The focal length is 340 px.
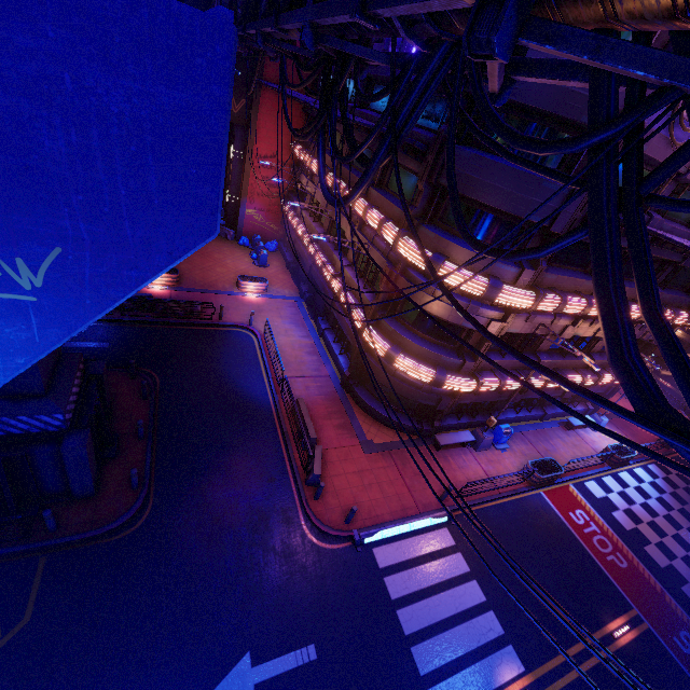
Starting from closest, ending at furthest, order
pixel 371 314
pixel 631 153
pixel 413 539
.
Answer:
pixel 631 153 → pixel 413 539 → pixel 371 314

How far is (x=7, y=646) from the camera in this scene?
8.76 m

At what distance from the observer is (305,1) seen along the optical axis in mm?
6953

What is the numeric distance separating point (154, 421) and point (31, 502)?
15.4 feet

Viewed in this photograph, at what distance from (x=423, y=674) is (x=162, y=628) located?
804cm

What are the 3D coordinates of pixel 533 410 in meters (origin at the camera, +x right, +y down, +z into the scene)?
(12.51, 4.34, 22.94)

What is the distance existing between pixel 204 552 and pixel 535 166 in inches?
542

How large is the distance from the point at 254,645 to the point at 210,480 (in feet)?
18.5

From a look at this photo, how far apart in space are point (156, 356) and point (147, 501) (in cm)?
815

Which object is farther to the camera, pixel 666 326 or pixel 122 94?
pixel 122 94

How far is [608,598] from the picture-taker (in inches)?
578

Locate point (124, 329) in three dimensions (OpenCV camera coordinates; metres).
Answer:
(-12.18, -0.86, 19.06)

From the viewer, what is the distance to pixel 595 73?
2.75m

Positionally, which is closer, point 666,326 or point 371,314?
point 666,326

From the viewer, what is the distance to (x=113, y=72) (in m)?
4.09

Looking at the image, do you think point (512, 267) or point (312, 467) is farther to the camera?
point (312, 467)

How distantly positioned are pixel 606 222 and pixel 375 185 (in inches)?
672

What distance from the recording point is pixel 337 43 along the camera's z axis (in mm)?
5816

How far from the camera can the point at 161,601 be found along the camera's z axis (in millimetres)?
10344

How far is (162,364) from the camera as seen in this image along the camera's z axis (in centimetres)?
1780

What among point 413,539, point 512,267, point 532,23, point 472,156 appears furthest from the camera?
point 413,539

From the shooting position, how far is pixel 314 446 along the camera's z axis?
632 inches

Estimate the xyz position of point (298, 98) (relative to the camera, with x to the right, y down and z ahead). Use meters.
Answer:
(-2.16, -11.33, 15.87)
